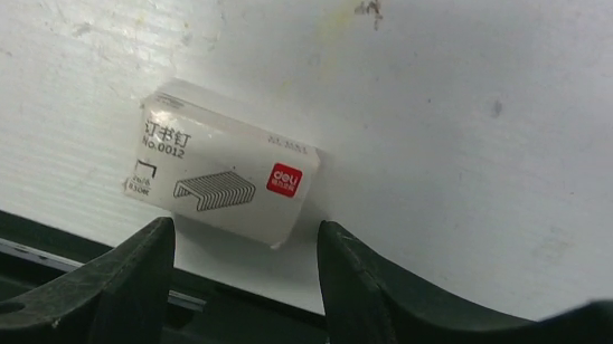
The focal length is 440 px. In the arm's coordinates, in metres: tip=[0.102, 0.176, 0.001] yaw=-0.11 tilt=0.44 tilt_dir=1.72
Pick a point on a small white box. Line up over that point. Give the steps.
Small white box: pixel (215, 169)
Where the gripper would land: (246, 222)
Gap right in the image: about -0.006 m
Gap up in the image: about 0.028 m
Image right, in the arm's axes = (cos(yaw), sin(yaw)) = (cos(-0.11), sin(-0.11)) = (0.994, -0.110)
Image up, in the arm's axes = (-sin(yaw), cos(yaw)) = (0.110, 0.994)
Move = gap right * image right + gap up * image up = -0.006 * (0.994, -0.110) + 0.028 * (0.110, 0.994) = (-0.003, 0.028) m
New position = tip + move = (0.102, 0.176) + (-0.003, 0.028) = (0.099, 0.204) m
Distance to move = sqrt((-0.003)^2 + 0.028^2) = 0.028 m
Lined up to begin with (within 0.02 m)? 0.028 >= 0.02, so no
